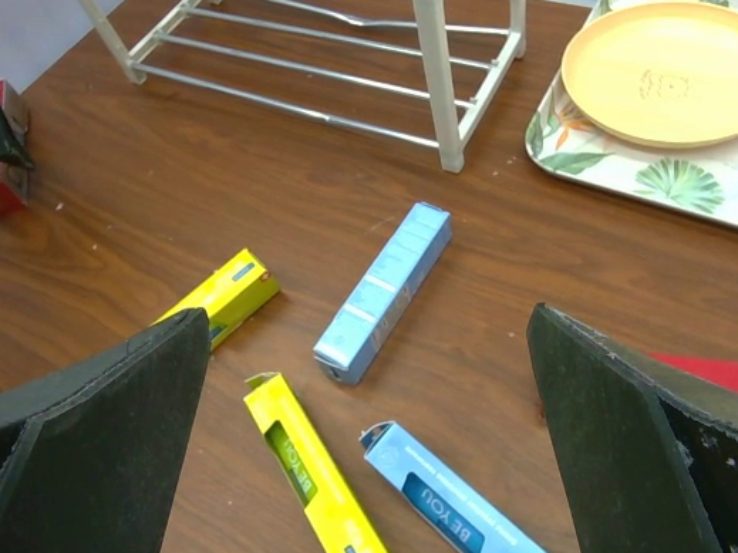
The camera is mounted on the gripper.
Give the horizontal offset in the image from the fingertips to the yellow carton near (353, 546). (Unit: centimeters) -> left: 1.1 cm
